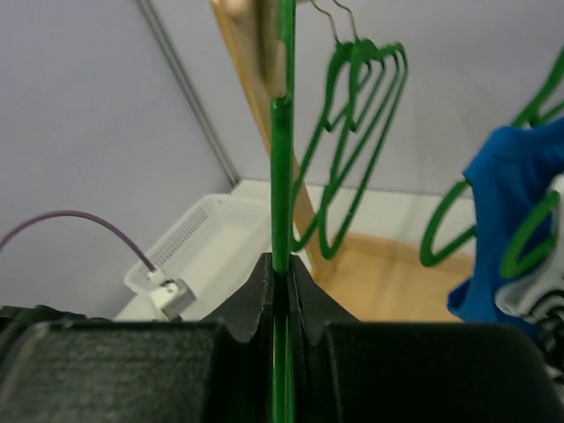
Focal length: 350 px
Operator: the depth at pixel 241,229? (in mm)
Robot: 1005 mm
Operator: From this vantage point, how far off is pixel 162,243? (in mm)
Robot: 913 mm
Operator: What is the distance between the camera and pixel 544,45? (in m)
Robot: 0.555 m
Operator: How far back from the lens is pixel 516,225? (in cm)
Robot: 30.8 cm
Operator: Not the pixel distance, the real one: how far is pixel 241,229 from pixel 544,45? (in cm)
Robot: 77.8 cm
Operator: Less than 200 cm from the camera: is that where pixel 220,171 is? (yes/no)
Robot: Yes
